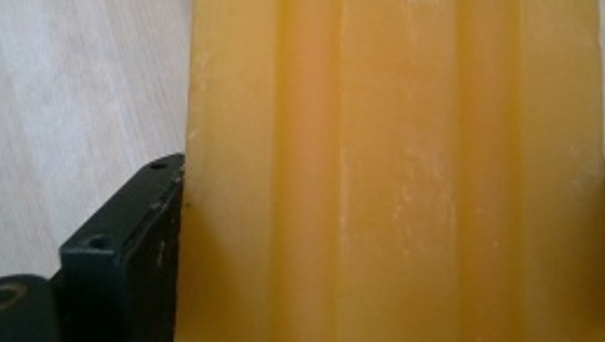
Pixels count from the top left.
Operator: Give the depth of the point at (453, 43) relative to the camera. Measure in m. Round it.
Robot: approx. 0.08 m
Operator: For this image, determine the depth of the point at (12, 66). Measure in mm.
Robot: approx. 198 mm
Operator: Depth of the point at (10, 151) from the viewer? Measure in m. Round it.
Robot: approx. 0.19 m
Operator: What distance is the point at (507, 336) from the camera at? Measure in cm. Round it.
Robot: approx. 8 cm
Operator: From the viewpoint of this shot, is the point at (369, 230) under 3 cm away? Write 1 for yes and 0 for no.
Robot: 0
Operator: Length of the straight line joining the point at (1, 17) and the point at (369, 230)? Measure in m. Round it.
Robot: approx. 0.19 m
